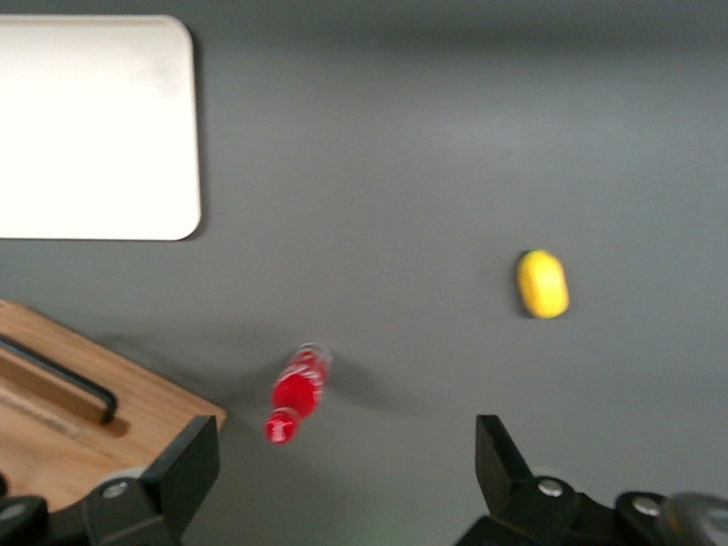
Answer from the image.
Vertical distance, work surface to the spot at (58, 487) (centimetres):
22.4
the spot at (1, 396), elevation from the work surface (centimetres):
16.2
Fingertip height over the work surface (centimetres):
42.0
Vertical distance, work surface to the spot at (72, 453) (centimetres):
18.8
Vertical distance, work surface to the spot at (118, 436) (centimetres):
14.1
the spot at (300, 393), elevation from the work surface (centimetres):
12.8
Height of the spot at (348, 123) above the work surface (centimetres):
0.0
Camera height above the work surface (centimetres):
56.4
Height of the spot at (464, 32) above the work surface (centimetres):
0.0
